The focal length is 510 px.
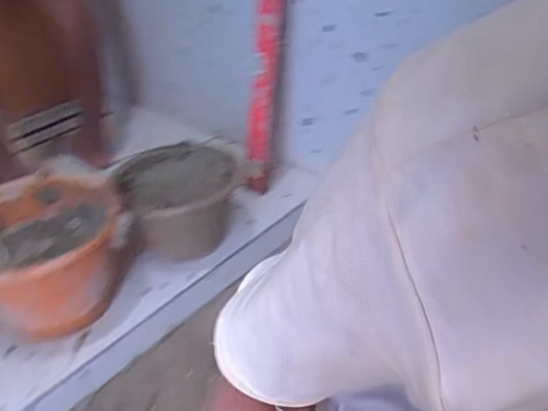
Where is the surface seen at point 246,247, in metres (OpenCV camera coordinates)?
(-0.059, 0.090, 1.085)

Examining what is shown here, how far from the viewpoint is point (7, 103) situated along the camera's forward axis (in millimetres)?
1613

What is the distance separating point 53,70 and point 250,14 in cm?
64.2

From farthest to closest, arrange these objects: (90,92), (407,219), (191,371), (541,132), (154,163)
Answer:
(90,92), (154,163), (191,371), (407,219), (541,132)

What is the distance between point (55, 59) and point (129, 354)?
104.3cm

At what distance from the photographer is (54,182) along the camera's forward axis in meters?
0.967

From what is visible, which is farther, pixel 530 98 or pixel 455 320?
pixel 455 320

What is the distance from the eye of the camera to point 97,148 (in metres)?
1.530

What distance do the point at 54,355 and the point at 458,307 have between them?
82.3 cm

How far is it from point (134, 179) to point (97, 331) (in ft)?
0.950

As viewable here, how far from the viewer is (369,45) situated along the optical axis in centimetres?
100.8

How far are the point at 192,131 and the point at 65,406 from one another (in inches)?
41.57

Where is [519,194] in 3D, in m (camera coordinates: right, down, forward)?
(0.077, -0.004, 0.160)

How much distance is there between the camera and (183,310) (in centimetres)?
95.9

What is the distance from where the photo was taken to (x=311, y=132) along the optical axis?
119.9 centimetres

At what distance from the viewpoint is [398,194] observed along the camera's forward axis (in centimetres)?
18.3

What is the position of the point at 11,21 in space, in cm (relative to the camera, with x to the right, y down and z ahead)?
(-70.2, -49.4, 136.3)

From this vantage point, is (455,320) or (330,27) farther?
(330,27)

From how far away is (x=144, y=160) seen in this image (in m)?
1.055

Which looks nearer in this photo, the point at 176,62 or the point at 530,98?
the point at 530,98

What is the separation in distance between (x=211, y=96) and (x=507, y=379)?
5.450ft

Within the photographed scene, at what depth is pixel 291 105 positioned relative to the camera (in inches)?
46.36

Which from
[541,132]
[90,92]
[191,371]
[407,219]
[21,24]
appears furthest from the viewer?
[90,92]
